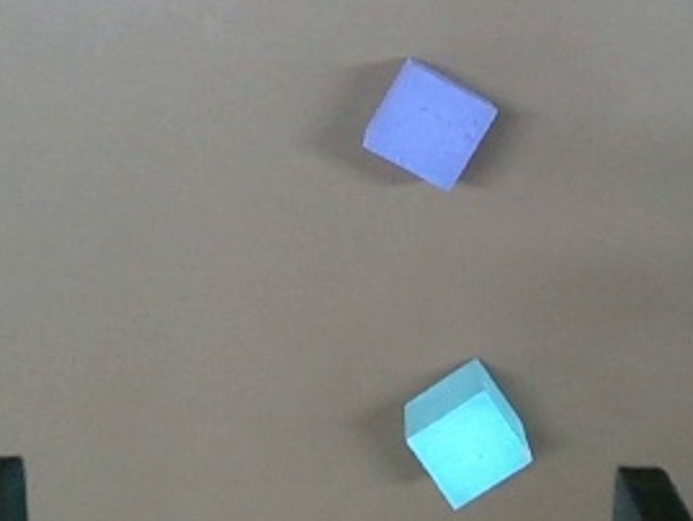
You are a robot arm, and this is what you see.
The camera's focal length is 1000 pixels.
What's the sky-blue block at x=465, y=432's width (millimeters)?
67
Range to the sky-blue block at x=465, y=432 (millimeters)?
645
